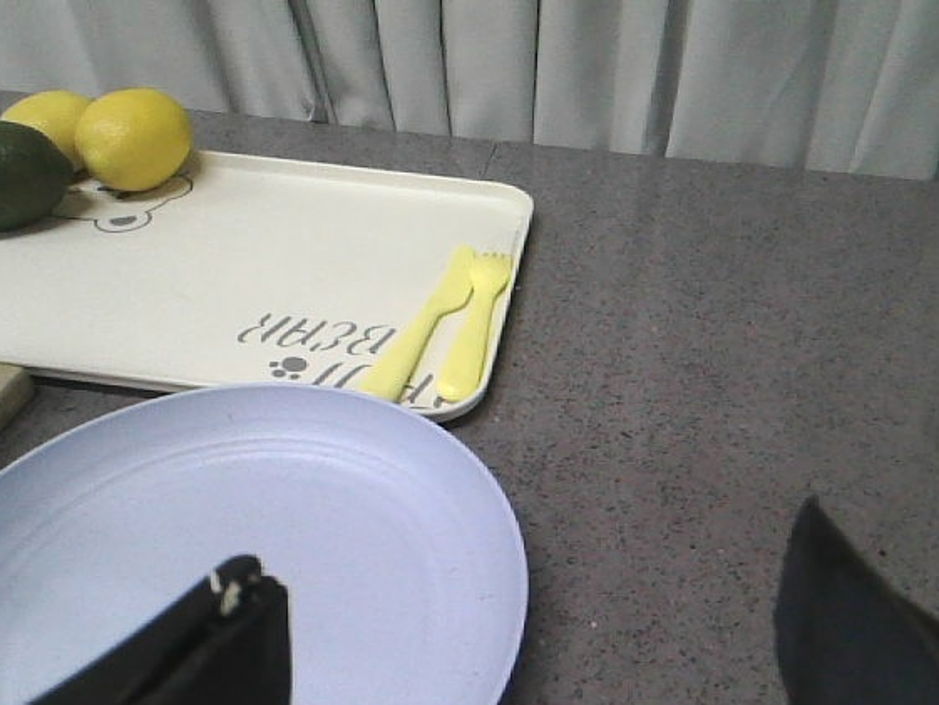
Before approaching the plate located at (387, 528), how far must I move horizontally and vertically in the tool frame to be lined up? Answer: 5.7cm to the left, 11.1cm down
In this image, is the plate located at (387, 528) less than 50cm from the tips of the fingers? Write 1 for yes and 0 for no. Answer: 1
